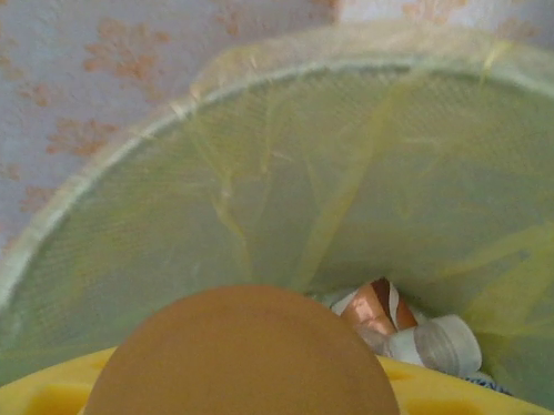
Query: Between the bag at pixel [363, 162] and the bottle at pixel [241, 384], how far is it (centimetres)?
Result: 18 cm
Query: For the bag at pixel [363, 162] and the bottle at pixel [241, 384], which is farther from the camera?
Result: the bag
Query: For the point at [264, 128] and the point at [530, 59], how much farther from the camera is the first (centimetres)?
Result: 4 cm
Query: How far does the camera sit from the lined bin wall at pixel [174, 195] (centimetres)?
Result: 20 cm
